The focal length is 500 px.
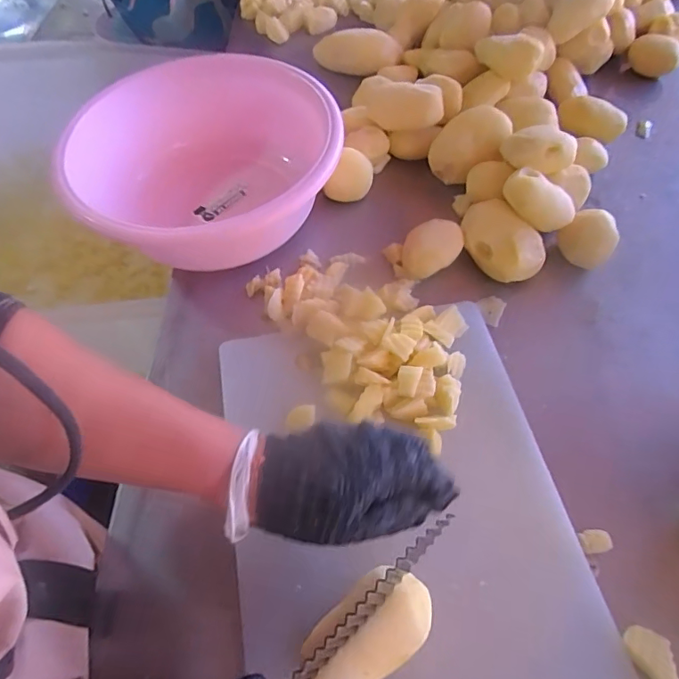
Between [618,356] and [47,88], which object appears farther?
[47,88]

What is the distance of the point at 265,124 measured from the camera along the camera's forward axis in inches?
23.12

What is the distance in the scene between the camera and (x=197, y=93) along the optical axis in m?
0.597

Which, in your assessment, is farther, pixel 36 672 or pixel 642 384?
pixel 642 384

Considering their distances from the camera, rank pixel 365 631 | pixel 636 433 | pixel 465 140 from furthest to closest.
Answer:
pixel 465 140 > pixel 636 433 > pixel 365 631

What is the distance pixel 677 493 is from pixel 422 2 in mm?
684

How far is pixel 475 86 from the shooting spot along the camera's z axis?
62.4cm

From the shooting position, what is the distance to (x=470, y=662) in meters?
0.331

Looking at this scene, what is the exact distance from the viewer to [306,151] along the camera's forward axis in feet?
1.873

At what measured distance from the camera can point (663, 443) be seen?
42.9 cm

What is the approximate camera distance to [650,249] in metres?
0.549

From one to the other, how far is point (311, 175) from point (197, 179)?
0.259 metres

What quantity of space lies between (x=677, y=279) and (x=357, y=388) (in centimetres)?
35.8

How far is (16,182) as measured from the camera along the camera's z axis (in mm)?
1219

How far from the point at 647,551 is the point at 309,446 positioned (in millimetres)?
299

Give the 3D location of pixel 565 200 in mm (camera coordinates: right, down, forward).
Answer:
(221, -136, 489)

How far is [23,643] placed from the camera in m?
0.262

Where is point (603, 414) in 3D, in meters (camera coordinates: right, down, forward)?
(0.234, 0.067, 0.442)

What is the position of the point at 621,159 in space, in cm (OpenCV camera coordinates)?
(34.4, -21.9, 61.0)

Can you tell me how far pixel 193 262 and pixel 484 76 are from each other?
1.387 feet

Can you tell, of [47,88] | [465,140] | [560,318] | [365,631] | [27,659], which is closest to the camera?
[27,659]

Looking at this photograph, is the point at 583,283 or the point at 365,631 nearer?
the point at 365,631

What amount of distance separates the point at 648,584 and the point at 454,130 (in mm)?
470
